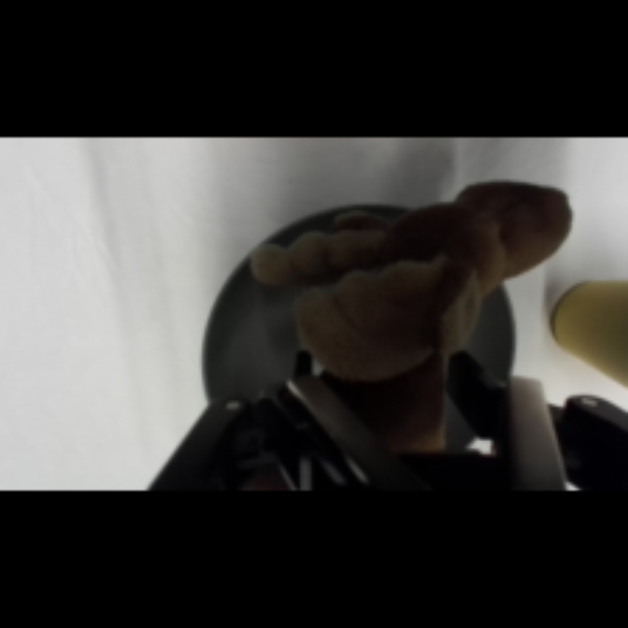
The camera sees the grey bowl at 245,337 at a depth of 22.3 centimetres.
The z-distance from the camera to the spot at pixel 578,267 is 24.4 centimetres.
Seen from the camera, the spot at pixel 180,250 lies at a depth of 23.4 centimetres.
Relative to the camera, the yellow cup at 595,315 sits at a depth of 20.7 centimetres.
